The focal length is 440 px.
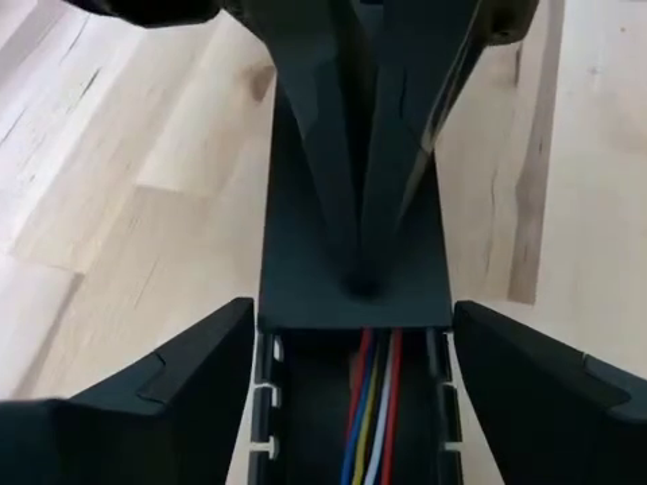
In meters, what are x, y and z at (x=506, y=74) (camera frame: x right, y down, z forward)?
(0.083, -0.076, 0.198)

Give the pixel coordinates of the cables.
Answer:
[372, 403]

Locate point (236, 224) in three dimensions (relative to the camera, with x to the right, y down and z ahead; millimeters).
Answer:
(-36, -7, 180)

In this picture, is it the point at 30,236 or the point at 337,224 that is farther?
the point at 30,236

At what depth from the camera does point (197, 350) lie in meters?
0.075

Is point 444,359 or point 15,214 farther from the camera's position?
point 15,214

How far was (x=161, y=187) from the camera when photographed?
19.3cm

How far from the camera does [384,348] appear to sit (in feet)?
0.364

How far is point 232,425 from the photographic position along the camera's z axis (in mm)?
87

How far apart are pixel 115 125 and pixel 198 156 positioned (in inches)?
2.04

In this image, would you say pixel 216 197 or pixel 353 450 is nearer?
pixel 353 450

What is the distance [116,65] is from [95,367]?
6.38 inches

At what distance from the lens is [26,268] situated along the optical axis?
0.183 meters

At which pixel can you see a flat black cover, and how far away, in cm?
(411, 291), 10.5 cm

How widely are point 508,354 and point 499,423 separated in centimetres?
1.5

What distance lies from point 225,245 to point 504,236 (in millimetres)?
108

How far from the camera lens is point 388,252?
0.105 m

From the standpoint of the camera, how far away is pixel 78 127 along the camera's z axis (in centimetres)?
21.7

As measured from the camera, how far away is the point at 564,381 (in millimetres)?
67
